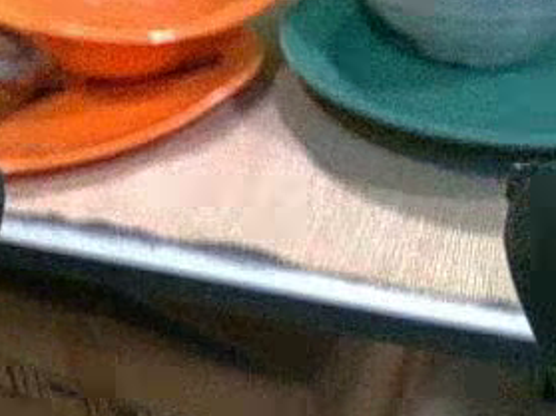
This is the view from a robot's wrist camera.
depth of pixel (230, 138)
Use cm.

38.3 centimeters.

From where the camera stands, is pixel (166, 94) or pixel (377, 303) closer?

Pixel (377, 303).

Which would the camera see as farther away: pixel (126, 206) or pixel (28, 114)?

Pixel (28, 114).

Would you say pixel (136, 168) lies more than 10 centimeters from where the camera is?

Yes.

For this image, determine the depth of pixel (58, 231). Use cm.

34.0 centimeters.

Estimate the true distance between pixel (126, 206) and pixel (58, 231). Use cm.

3.1 centimeters.

